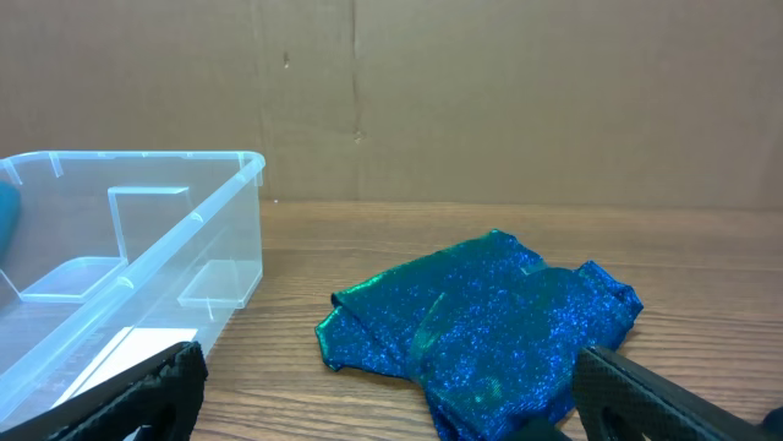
Query: To center the gripper on the glittery blue cloth near (471, 322), go left or right?
Result: right
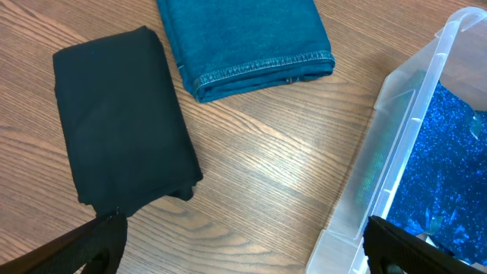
Query: To center the gripper on the black cloth near (132, 155), go left or right?
Result: left
